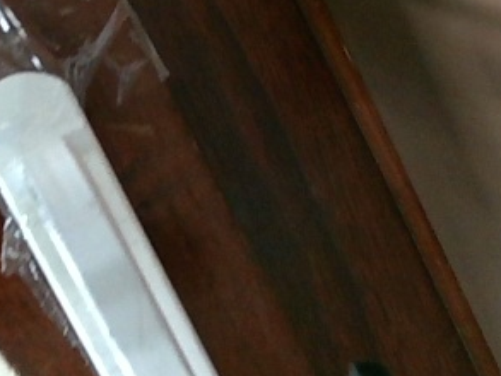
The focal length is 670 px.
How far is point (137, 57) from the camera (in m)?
0.203
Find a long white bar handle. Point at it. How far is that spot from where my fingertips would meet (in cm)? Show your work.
Where the fingertips would meet: pixel (153, 338), depth ≈ 16.3 cm
Long white bar handle: pixel (115, 289), depth ≈ 17.3 cm
Ahead = object depth − fingertip depth = 17.3 − 16.3 = 1.0 cm
Right of the fingertips ≈ -1.1 cm
Down from the fingertips ≈ -1.0 cm
Straight-line distance = √(ahead² + right² + down²) = √(1.0² + (-1.1)² + (-1.0)²) = 1.8 cm
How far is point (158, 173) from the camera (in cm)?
20.9
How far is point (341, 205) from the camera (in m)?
0.340
